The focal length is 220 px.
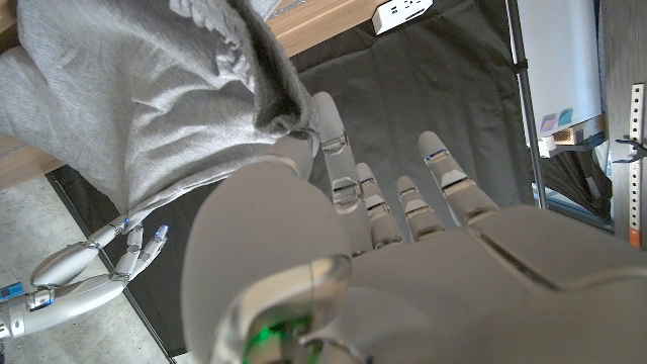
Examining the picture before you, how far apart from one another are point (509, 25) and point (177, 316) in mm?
1471

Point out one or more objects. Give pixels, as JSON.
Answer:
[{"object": "white box", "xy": [405, 12]}, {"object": "shorts", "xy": [162, 91]}]

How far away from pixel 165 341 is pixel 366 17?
1387 millimetres

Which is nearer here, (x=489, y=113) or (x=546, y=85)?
(x=489, y=113)

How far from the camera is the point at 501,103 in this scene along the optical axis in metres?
0.659

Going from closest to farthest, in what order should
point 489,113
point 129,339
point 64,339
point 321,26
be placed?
point 321,26 → point 489,113 → point 64,339 → point 129,339

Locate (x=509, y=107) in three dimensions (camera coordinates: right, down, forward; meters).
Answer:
(0.538, -0.229, 0.653)

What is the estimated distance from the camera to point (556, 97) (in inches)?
43.86

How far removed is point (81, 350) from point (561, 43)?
2402mm

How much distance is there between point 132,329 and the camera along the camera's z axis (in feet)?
3.268

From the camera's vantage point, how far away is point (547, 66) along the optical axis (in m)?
1.095

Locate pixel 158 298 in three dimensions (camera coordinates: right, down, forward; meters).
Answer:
(-0.690, 0.403, 0.929)

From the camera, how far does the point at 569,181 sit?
1.280 metres

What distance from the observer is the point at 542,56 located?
1.091 metres

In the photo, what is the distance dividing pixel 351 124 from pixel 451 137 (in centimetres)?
32.4

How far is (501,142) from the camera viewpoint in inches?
27.67

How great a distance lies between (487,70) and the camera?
0.650 meters

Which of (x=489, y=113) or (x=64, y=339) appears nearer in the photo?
(x=489, y=113)
